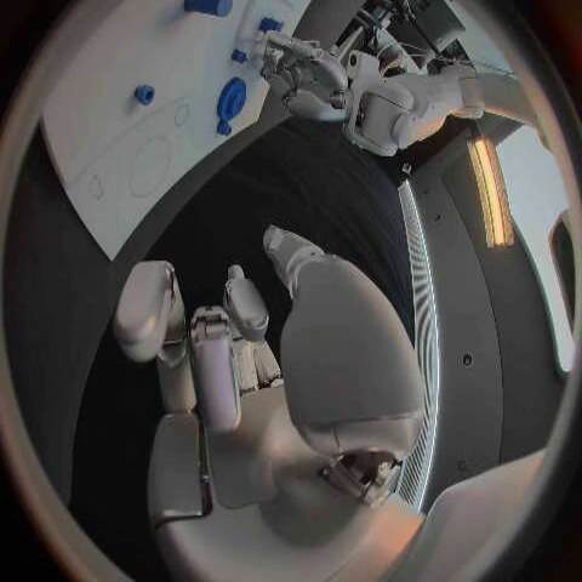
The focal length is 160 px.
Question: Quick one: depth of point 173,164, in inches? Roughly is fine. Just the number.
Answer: 7

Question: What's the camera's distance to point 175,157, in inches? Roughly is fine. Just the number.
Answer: 6

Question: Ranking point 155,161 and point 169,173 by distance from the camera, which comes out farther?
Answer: point 169,173

